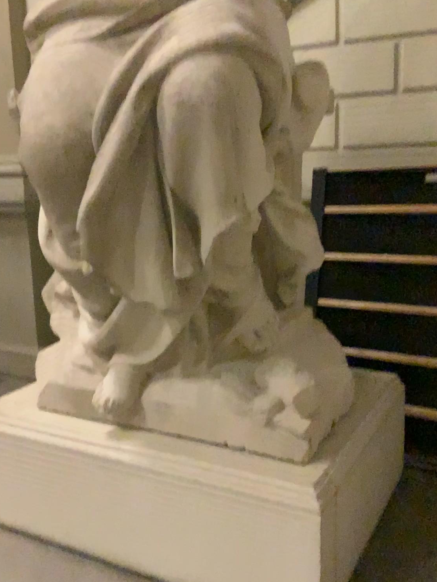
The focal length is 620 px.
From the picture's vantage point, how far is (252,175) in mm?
1856

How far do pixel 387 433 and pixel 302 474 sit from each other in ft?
2.77

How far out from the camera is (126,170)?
1.80 metres

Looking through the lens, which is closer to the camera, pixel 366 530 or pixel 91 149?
pixel 91 149

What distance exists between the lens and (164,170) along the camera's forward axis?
179 centimetres

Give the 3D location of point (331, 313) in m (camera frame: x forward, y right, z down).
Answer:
(3.33, 0.60, 0.12)

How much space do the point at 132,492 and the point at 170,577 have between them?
0.33 meters

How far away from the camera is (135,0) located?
2.15 m

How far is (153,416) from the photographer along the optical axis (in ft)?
7.82

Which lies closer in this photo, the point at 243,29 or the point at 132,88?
the point at 132,88

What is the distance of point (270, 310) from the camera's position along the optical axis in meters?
2.40

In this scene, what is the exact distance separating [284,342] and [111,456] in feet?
2.51

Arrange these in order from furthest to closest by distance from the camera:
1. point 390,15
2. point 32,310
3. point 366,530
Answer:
point 32,310 > point 390,15 > point 366,530

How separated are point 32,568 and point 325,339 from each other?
1481 millimetres

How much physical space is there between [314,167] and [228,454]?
1856 mm

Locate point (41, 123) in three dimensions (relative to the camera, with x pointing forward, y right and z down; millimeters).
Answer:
(1885, -538, -510)

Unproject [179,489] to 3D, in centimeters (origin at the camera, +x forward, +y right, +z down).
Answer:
(219, -14, 69)

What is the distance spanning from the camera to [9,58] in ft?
14.0

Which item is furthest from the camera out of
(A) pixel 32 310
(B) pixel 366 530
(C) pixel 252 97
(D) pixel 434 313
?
(A) pixel 32 310

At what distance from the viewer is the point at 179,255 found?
1844 mm

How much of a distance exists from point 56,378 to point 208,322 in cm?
71

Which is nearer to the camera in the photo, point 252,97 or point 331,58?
point 252,97

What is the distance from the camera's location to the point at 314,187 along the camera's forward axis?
3.42 m
